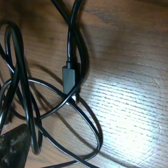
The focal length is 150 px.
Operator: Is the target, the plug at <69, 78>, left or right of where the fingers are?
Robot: Left.
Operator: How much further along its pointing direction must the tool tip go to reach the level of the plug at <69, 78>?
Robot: 5.4 cm.
